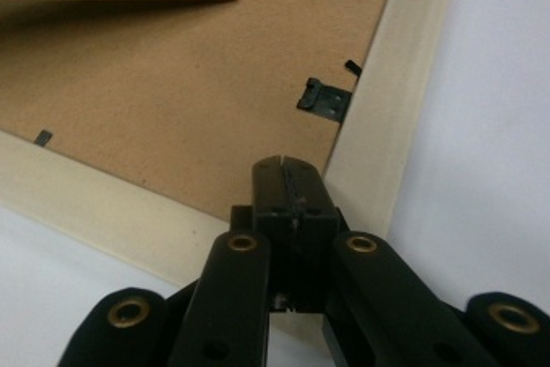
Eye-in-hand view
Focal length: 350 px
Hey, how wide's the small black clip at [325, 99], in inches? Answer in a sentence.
The true width of the small black clip at [325, 99] is 0.7in.
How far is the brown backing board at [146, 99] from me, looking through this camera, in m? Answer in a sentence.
Measured from the camera, the brown backing board at [146, 99] is 0.154m away.
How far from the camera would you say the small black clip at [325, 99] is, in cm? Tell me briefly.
The small black clip at [325, 99] sits 14.4cm from the camera.
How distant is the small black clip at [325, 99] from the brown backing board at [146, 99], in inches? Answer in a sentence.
A string stretched from the brown backing board at [146, 99] to the small black clip at [325, 99] would measure 3.0in.
